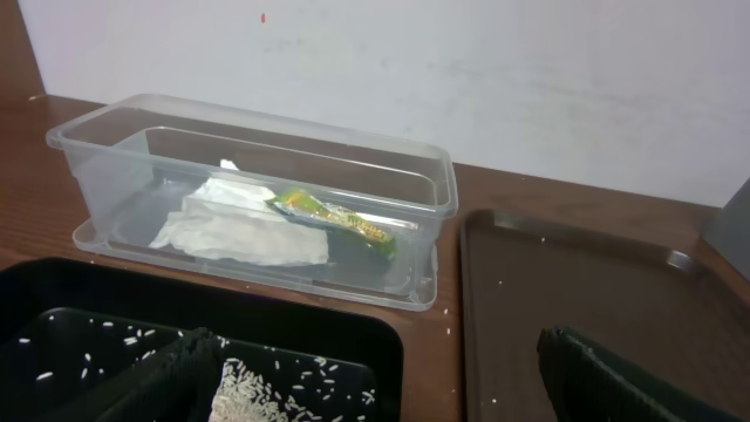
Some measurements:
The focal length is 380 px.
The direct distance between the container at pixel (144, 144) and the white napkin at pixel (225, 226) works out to 14.5 cm.
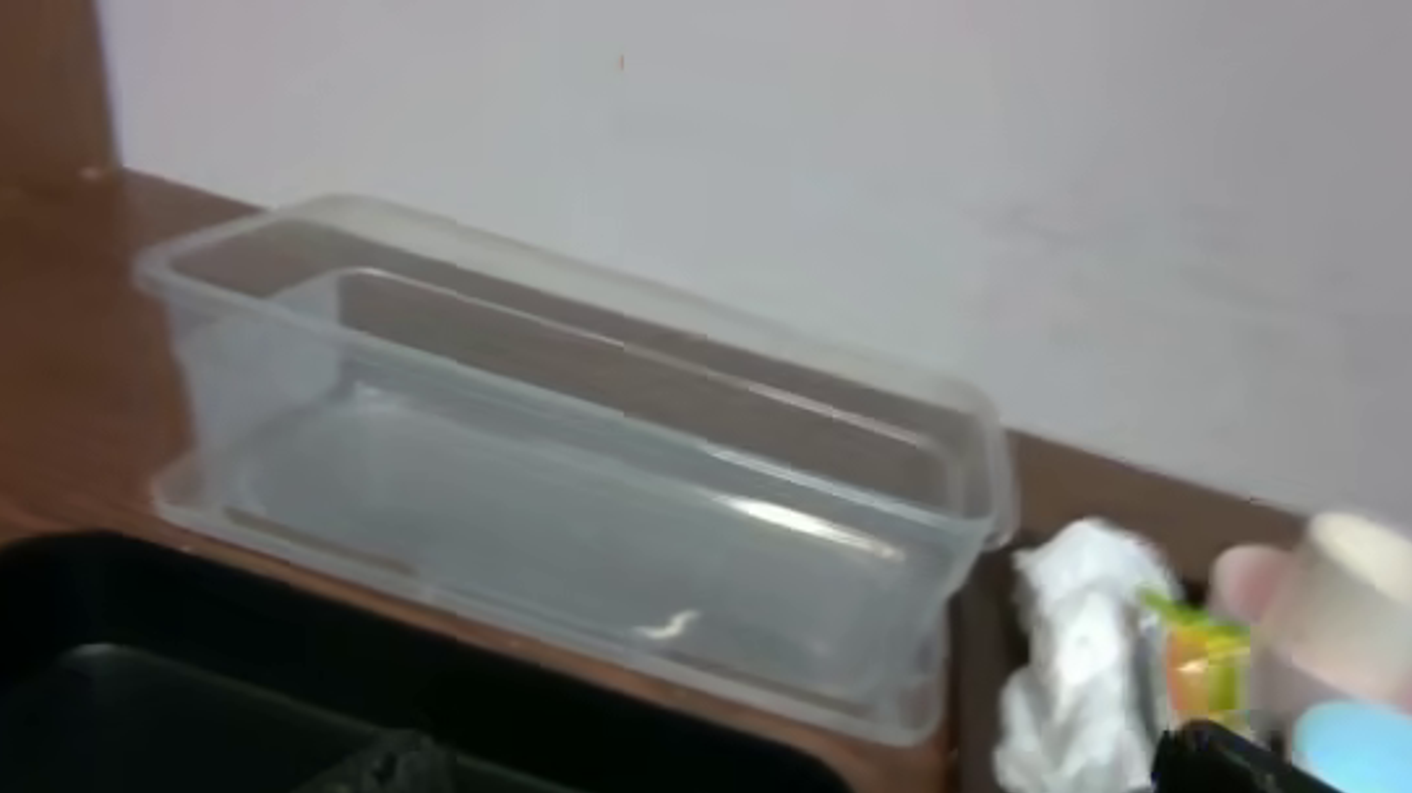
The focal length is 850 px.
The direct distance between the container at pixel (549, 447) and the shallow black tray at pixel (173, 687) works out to 14.2 cm.
